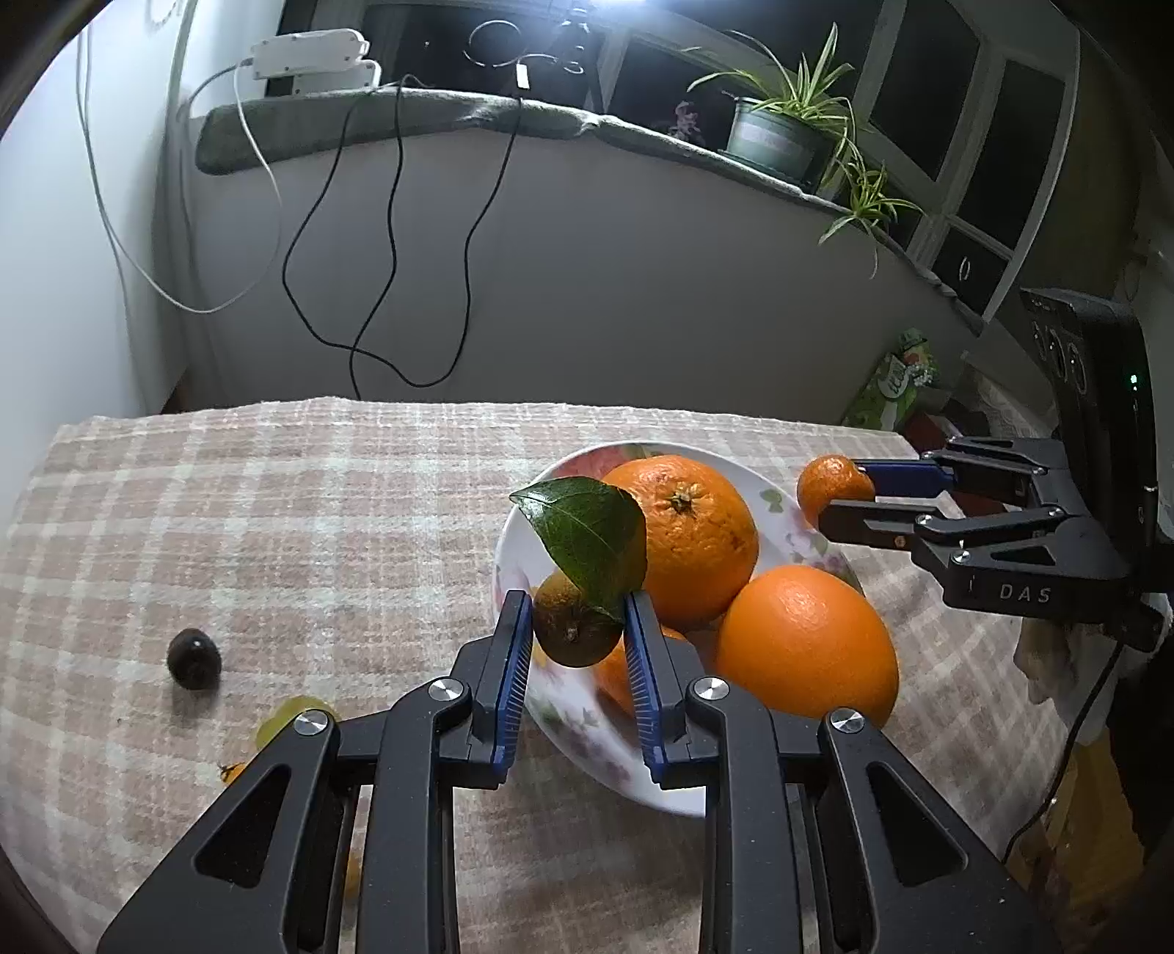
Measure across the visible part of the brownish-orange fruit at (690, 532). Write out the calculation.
Actual size: about 6.4 cm
Opposite edges: (662, 456), (720, 613)
Apparent size = sqrt((720 - 662)^2 + (613 - 456)^2) = 167 px
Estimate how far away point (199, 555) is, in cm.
15.1
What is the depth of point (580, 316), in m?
0.545
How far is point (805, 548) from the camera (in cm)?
21.4
